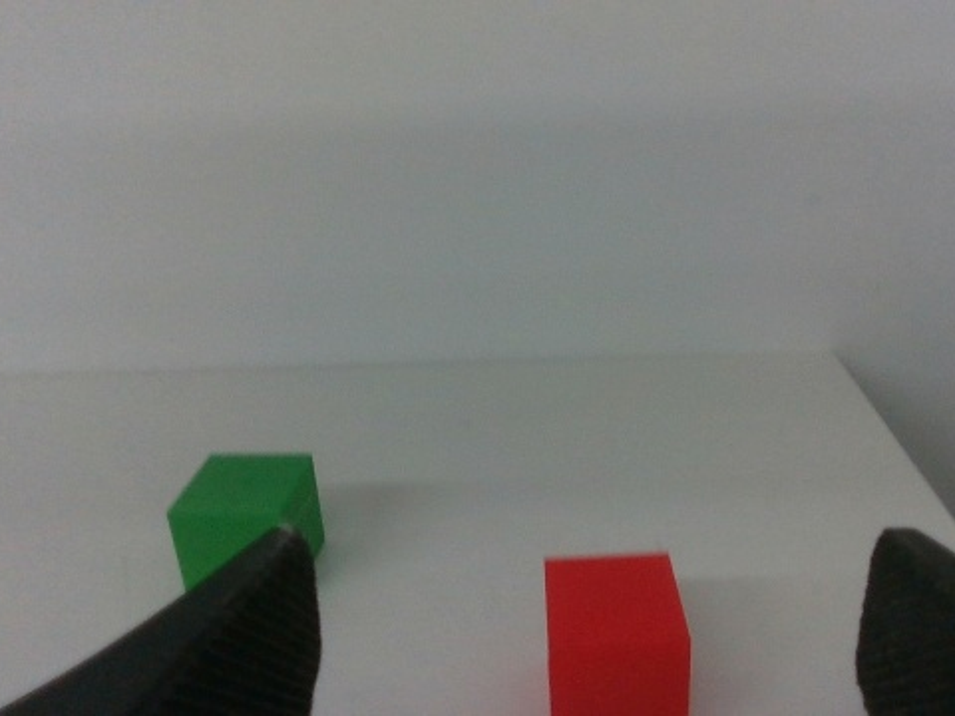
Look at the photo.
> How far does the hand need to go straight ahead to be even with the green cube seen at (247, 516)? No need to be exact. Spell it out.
Twenty-four centimetres.
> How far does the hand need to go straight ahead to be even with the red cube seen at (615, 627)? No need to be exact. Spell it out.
Sixteen centimetres.
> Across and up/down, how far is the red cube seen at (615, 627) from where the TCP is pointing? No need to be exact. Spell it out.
Two centimetres to the right; thirteen centimetres down.
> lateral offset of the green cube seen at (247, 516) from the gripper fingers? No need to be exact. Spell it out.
Thirteen centimetres to the left.
